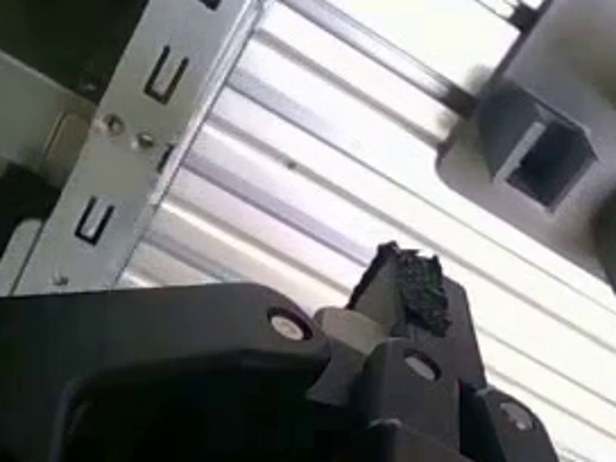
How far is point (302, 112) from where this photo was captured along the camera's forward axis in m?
0.365

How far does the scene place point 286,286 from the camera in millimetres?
399

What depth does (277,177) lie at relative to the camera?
1.242 feet

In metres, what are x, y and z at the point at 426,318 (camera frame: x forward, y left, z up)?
(0.137, -0.018, -0.014)

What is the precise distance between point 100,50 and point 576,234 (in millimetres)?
221

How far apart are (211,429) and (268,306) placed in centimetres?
1.8

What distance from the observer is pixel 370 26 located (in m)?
0.349

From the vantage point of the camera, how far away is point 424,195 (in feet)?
1.236

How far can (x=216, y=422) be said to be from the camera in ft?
0.342

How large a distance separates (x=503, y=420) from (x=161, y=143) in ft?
0.344

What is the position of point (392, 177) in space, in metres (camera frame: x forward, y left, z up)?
(0.375, -0.036, 0.021)

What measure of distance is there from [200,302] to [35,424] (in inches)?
1.27

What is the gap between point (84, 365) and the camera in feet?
0.285

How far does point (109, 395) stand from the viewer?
0.292 feet

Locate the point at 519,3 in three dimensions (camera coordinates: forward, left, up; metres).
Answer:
(0.342, -0.080, 0.085)

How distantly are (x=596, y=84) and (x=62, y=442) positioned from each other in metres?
0.309

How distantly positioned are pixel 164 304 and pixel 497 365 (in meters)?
0.330

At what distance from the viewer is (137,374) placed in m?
0.091
